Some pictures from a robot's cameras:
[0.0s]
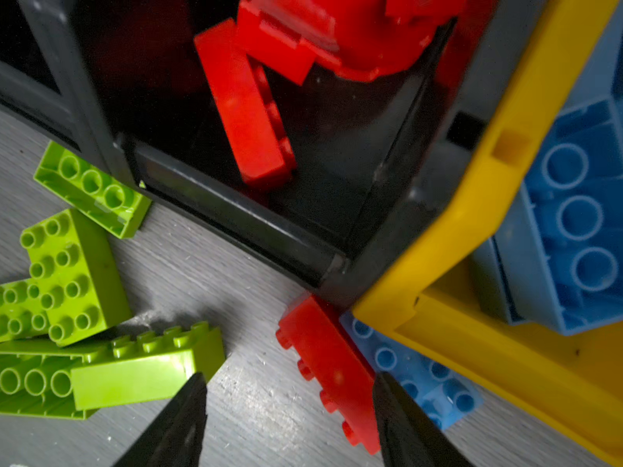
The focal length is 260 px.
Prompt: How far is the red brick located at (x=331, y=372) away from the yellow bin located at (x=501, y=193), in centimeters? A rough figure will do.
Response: 9 cm

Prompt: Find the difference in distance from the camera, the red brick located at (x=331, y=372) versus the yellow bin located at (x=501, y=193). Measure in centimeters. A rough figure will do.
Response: 5 cm

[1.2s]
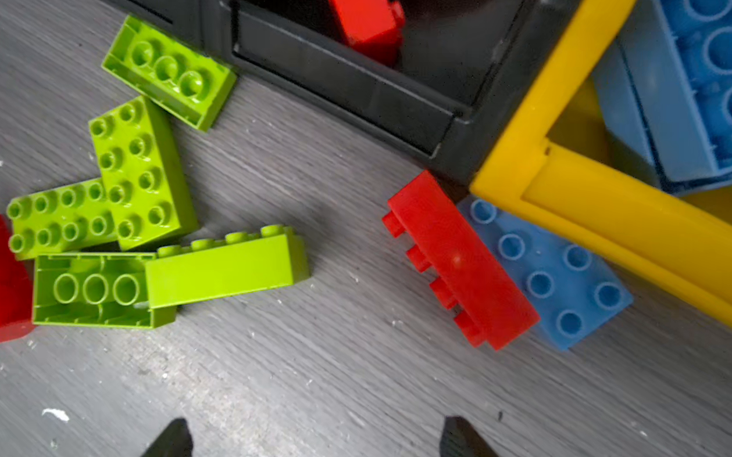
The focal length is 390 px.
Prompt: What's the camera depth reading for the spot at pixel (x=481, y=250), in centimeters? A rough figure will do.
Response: 15 cm

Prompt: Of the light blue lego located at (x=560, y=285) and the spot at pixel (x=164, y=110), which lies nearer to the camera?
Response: the light blue lego located at (x=560, y=285)

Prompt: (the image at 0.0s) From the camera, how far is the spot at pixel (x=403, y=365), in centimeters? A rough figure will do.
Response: 12 cm

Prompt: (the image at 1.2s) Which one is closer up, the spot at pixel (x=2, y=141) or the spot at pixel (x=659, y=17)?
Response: the spot at pixel (x=659, y=17)

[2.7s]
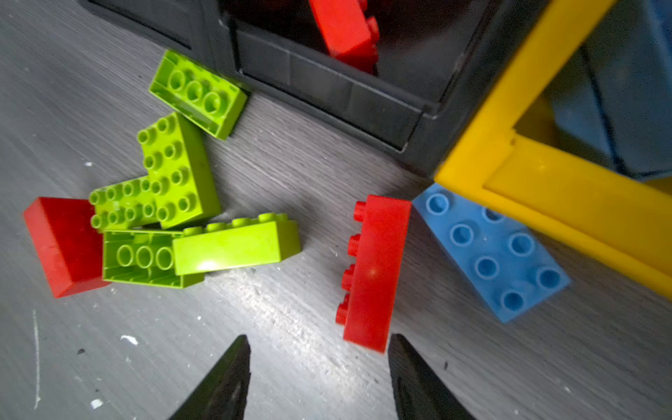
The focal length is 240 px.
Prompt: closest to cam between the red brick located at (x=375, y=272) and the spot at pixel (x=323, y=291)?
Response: the red brick located at (x=375, y=272)

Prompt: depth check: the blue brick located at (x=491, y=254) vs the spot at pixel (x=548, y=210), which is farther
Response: the blue brick located at (x=491, y=254)

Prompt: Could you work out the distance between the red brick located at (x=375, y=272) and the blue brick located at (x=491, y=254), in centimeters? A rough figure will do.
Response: 5 cm

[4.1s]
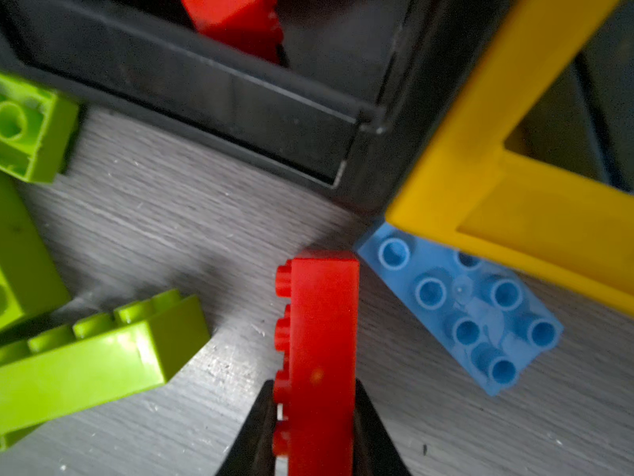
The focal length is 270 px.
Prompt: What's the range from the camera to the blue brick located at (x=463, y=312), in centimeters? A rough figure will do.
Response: 8 cm

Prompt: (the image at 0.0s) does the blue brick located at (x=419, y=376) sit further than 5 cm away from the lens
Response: yes

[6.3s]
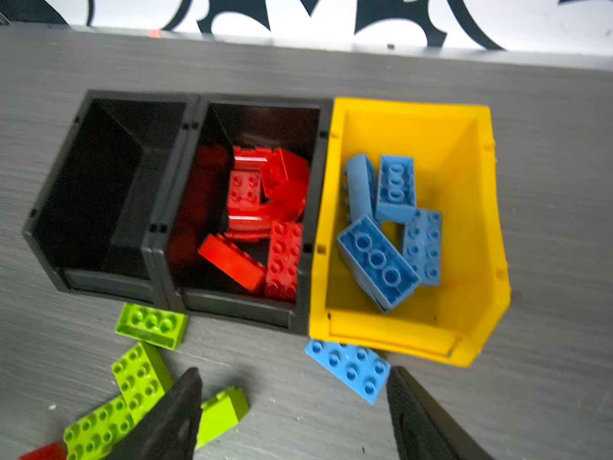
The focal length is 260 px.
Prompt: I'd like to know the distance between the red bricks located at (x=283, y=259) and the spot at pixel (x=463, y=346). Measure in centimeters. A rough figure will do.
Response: 15 cm

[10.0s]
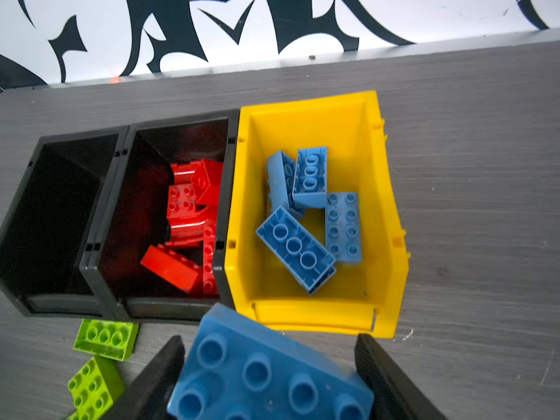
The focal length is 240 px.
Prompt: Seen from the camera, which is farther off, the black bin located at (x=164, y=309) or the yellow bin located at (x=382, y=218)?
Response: the black bin

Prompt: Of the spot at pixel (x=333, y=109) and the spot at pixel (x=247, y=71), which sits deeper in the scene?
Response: the spot at pixel (x=247, y=71)

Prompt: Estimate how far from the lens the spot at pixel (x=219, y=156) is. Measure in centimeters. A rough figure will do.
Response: 26 cm

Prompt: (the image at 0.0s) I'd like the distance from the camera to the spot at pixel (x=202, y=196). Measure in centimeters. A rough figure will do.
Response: 10 cm

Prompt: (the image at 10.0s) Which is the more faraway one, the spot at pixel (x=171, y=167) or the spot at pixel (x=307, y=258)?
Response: the spot at pixel (x=171, y=167)

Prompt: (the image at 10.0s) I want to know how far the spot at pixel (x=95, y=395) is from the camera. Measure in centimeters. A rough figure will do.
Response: 21 cm

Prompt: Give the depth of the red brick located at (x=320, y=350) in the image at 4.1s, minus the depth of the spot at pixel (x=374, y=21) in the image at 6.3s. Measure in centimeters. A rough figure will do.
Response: -27 cm

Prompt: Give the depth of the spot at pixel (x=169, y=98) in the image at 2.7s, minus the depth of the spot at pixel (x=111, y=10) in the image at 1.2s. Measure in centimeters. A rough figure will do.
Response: -4 cm

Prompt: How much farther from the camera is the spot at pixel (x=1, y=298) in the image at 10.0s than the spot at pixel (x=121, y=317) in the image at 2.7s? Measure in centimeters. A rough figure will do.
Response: 11 cm

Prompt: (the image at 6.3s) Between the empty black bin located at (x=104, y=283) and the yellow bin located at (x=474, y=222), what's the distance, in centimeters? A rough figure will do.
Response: 31 cm

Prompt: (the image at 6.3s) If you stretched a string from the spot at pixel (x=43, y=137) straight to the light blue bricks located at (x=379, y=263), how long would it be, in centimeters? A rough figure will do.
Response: 46 cm

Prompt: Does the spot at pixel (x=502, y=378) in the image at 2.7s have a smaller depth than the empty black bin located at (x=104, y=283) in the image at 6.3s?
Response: yes

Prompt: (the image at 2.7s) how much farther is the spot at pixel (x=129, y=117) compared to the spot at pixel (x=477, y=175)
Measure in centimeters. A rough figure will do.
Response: 9 cm

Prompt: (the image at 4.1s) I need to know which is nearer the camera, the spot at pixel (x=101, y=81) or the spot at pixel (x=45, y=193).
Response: the spot at pixel (x=101, y=81)

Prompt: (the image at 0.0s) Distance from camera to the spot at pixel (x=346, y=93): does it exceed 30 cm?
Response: no

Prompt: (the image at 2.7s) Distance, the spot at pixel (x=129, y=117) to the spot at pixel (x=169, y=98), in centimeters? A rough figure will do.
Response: 5 cm

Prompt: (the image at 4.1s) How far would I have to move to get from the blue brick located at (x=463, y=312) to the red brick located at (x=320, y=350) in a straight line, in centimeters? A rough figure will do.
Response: 5 cm

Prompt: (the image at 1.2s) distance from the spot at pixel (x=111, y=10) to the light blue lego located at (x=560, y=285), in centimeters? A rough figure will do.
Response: 25 cm

